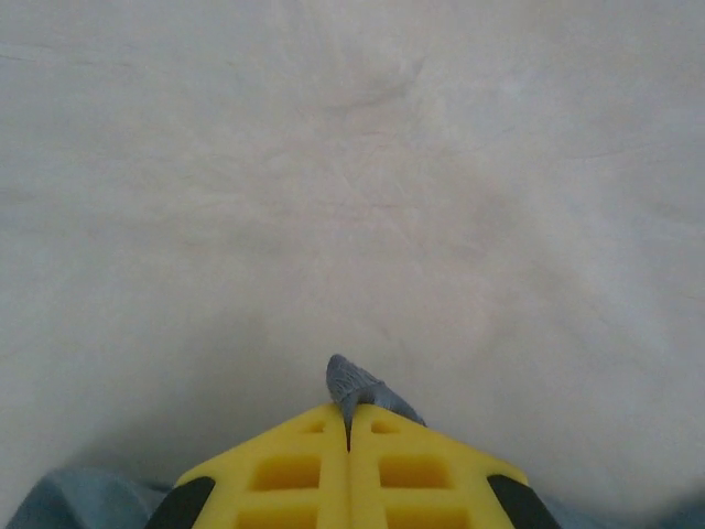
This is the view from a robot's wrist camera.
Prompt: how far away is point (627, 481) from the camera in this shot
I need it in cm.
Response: 21.5 cm

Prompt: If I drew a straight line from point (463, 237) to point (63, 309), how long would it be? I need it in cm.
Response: 17.5 cm

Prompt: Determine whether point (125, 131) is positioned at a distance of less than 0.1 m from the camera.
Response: No

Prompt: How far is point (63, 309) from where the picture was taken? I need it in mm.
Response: 164 mm

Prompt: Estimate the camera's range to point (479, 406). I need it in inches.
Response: 7.9 in

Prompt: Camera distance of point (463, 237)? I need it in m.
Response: 0.213 m

